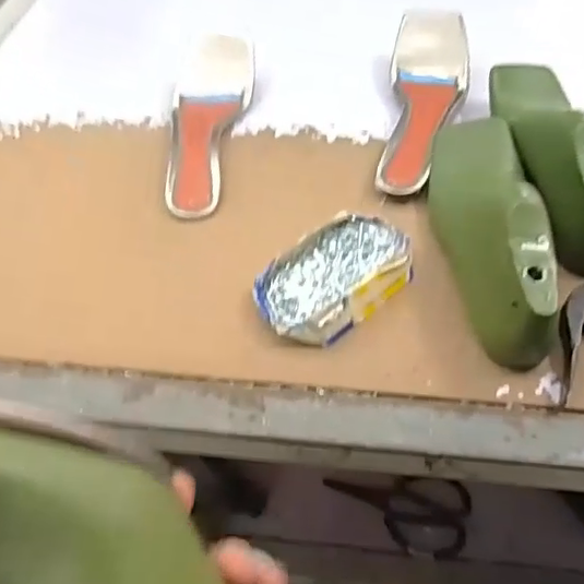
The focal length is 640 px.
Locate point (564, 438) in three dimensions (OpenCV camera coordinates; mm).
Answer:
(183, 98, 417)

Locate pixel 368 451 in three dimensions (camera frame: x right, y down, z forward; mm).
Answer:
(53, 108, 433)

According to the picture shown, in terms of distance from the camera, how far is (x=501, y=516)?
76.5cm

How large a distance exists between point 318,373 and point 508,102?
1.072 ft

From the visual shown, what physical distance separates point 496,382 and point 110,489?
0.32 meters

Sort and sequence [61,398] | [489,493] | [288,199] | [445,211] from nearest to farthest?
[61,398], [445,211], [288,199], [489,493]

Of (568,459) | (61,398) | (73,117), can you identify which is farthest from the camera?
(73,117)

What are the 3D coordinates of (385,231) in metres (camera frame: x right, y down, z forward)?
(0.079, -0.050, 0.527)

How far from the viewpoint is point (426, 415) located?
0.44 m

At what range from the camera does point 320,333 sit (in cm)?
47.0

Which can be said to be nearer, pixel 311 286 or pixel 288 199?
pixel 311 286

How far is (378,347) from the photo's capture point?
48.0cm

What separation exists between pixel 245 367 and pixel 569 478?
0.793ft

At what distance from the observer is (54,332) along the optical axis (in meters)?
0.52

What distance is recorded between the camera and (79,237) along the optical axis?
0.58 metres

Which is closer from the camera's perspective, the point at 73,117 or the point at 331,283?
the point at 331,283

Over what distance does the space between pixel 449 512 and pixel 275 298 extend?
427mm

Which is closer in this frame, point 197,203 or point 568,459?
point 568,459

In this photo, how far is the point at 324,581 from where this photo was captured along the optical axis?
748mm

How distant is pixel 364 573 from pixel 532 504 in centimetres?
21.6

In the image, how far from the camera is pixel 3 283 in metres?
0.56

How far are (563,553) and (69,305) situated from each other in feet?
2.00

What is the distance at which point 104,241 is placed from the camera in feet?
1.89
